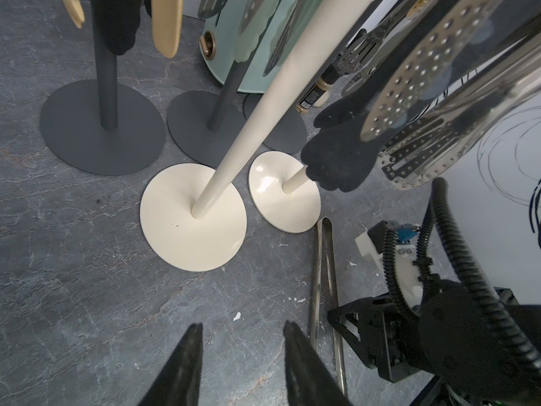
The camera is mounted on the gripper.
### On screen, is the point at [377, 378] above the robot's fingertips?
no

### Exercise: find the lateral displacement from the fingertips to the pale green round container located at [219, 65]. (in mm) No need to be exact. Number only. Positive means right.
-37

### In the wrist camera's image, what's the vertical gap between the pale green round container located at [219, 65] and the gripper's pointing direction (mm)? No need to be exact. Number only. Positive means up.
93

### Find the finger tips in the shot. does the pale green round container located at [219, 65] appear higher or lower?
higher

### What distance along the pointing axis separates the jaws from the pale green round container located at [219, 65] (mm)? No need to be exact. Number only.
374

